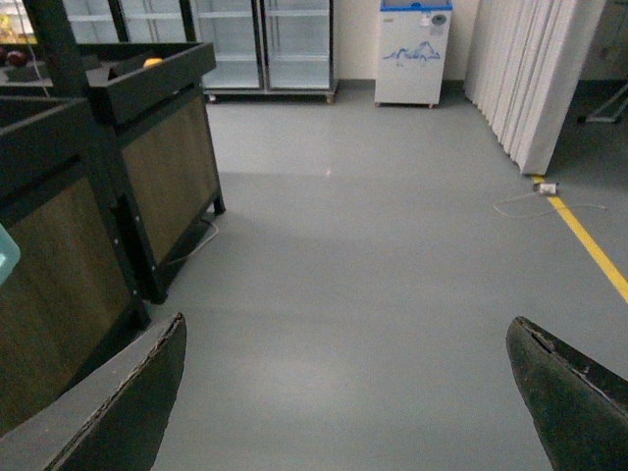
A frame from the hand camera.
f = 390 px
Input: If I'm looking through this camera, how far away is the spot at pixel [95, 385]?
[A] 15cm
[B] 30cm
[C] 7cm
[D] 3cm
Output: C
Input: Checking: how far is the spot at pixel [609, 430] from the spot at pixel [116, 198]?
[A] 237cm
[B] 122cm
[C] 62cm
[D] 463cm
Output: B
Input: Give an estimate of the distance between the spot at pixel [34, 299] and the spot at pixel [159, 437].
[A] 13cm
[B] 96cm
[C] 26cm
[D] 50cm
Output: B
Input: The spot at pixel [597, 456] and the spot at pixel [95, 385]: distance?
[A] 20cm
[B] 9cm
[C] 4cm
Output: B
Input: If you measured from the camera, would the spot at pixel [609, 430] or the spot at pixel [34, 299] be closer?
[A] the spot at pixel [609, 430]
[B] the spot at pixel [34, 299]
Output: A
